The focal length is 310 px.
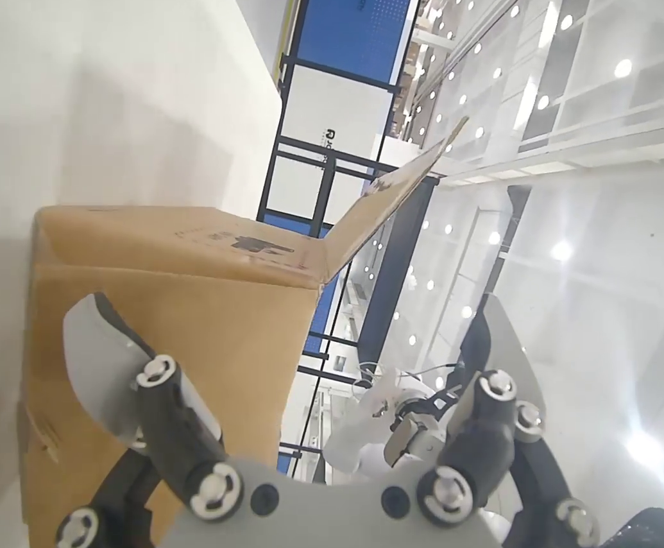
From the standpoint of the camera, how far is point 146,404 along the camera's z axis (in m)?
0.073

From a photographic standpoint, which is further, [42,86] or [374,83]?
[374,83]

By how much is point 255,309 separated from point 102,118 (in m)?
0.158

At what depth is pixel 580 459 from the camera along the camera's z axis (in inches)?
142.91

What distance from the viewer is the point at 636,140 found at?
339.4 cm

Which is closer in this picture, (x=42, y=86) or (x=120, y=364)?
(x=120, y=364)

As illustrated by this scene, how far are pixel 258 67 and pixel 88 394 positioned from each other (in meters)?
0.512

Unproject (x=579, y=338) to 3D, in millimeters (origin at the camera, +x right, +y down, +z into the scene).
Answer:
(3394, 878, 4052)

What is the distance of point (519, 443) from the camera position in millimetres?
77

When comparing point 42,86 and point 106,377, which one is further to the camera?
point 42,86

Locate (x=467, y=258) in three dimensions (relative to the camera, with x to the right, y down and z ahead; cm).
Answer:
(252.1, -28.0, 570.5)

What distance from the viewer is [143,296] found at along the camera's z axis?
0.512 feet

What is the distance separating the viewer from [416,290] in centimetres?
649.6

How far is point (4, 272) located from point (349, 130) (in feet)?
10.583

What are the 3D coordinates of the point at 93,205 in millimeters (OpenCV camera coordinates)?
(-160, -46, 201)

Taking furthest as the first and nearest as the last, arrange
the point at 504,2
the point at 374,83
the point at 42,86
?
1. the point at 504,2
2. the point at 374,83
3. the point at 42,86

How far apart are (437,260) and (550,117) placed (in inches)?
115.81

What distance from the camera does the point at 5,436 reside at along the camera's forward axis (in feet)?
0.520

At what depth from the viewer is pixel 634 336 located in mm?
3513

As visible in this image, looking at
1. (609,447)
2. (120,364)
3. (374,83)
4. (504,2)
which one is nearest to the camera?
(120,364)

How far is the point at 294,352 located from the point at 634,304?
5104 millimetres

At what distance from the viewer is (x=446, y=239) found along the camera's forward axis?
6121 mm

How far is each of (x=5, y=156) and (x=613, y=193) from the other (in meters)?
5.711
